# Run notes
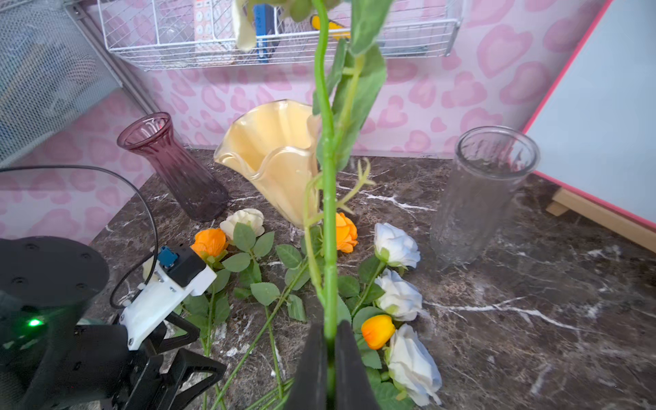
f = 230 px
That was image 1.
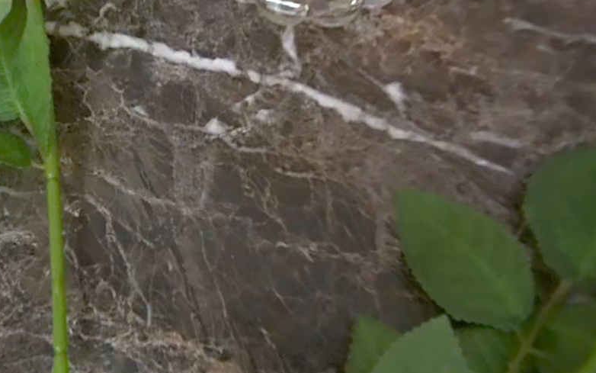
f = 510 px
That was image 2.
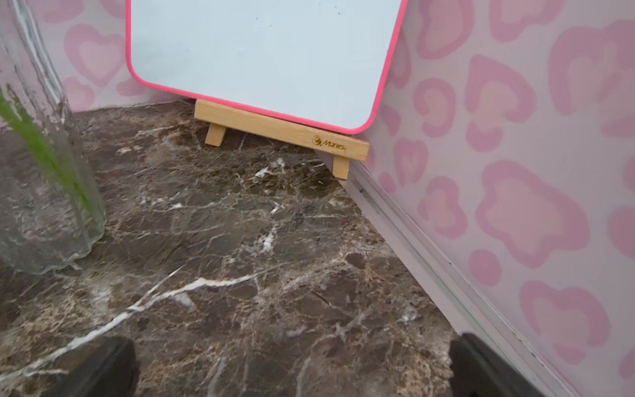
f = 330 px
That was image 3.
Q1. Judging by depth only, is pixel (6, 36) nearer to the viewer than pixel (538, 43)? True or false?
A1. True

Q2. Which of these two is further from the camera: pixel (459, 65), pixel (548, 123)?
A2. pixel (459, 65)

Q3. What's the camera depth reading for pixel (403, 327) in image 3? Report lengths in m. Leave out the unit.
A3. 0.261

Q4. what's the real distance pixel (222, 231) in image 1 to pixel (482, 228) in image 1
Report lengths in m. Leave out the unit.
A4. 0.451

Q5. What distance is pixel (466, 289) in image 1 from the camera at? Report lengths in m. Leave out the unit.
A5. 0.355

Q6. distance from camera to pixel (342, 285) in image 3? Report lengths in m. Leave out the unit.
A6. 0.277

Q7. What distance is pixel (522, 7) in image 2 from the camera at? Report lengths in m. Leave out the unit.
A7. 0.225

